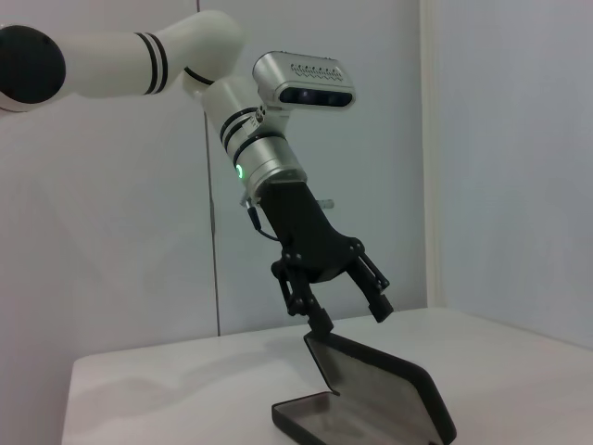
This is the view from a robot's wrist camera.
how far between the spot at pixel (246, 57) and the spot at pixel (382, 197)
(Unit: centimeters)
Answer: 31.2
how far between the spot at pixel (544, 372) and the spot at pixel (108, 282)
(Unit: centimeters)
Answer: 56.1
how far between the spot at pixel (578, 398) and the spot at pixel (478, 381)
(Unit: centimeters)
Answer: 9.9
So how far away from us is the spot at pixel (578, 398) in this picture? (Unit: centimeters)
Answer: 55.1
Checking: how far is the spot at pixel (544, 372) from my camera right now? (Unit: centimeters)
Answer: 62.7
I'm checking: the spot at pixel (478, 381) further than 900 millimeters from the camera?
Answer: Nope
